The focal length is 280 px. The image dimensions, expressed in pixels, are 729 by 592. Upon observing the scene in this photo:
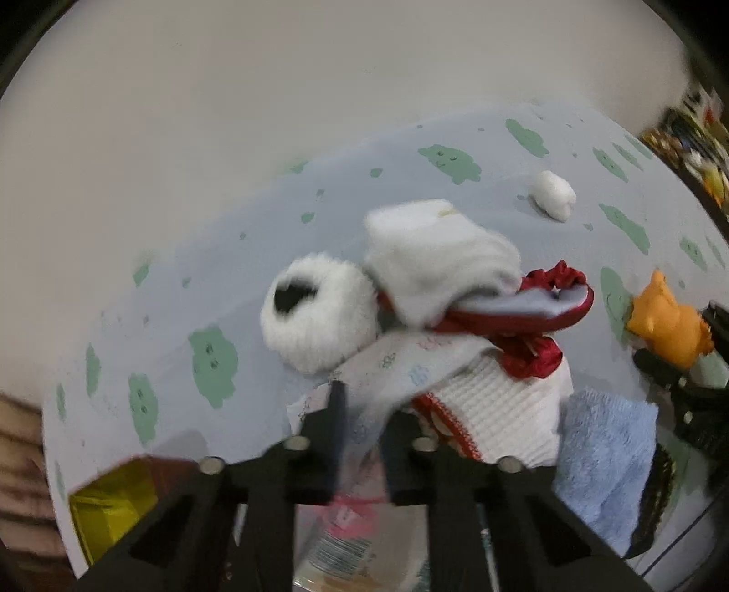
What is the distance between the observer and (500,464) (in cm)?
6.7

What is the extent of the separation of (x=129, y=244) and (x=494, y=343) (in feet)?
1.18

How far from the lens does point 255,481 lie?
64mm

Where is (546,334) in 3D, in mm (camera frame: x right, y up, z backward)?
(95, -10, -121)

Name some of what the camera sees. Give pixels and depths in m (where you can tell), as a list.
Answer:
- white waffle-weave towel [510, 410]: 0.107 m
- fluffy white slipper [319, 319]: 0.140 m
- light blue terry towel [606, 460]
- folded white sock [438, 255]: 0.111 m
- thin floral-print cloth [410, 369]: 0.116 m

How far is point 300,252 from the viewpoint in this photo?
0.723 ft

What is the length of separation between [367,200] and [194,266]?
0.18 metres

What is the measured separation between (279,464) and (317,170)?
273mm

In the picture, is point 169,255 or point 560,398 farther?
point 169,255

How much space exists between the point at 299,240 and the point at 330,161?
0.11 meters

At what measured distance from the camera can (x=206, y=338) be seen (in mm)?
204

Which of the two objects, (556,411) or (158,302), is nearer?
(556,411)

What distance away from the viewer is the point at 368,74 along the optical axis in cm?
20.5

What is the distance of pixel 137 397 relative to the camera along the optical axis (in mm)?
193

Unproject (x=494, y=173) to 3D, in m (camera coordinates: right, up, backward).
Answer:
(0.131, 0.137, -0.226)

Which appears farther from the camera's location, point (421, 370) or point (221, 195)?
point (221, 195)

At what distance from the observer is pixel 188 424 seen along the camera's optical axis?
6.88 inches

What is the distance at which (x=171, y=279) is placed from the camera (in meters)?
0.24
